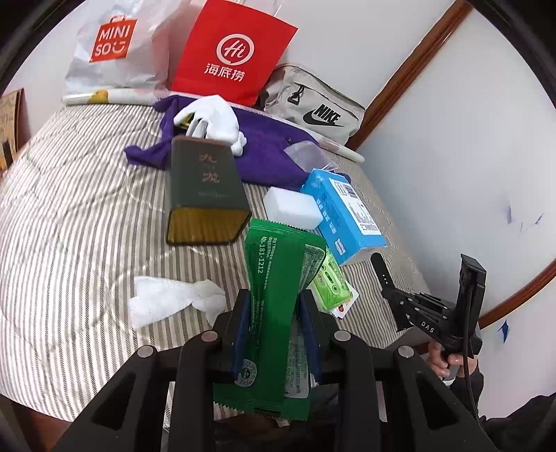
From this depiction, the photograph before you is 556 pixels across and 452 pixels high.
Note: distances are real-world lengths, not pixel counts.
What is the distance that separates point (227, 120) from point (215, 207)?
196 millimetres

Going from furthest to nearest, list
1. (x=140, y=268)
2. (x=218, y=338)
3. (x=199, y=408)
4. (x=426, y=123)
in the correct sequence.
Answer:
(x=426, y=123)
(x=140, y=268)
(x=218, y=338)
(x=199, y=408)

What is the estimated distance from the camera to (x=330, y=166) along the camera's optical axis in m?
0.42

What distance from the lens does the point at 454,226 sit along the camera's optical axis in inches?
20.25

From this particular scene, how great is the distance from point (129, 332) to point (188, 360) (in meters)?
0.13

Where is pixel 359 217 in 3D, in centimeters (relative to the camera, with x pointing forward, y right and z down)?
(31.2, 13.1, -3.7)

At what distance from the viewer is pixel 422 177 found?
23.43 inches

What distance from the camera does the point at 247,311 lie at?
10.2 cm

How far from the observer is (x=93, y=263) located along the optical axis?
0.496 ft

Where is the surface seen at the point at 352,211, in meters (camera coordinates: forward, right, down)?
(0.311, 0.120, -0.046)

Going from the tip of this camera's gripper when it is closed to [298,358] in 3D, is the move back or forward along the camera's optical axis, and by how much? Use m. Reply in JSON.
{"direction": "back", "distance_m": 0.032}

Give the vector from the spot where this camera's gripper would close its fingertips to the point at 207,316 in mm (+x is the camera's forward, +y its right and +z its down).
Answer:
(57, -63, 37)

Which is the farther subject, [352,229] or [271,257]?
[352,229]

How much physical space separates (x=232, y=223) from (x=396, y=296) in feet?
0.83

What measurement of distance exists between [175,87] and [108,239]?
42.0cm

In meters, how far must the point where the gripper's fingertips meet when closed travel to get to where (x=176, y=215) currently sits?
0.11

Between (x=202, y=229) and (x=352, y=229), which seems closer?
(x=202, y=229)

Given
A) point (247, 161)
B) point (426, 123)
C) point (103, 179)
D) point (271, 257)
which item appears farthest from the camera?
point (426, 123)

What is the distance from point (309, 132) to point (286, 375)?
574 mm

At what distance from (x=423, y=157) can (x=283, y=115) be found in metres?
0.51

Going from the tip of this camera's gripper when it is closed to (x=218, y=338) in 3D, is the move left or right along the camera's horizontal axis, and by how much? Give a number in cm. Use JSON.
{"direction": "left", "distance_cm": 2.2}

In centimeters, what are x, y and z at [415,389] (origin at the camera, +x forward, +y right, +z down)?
(4.4, 4.5, 4.7)

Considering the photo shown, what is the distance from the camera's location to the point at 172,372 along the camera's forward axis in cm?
6.4

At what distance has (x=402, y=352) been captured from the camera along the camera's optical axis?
6.3 centimetres

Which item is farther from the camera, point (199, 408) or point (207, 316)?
point (207, 316)

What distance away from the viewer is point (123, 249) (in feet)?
0.58

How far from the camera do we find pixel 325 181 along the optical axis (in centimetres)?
32.8
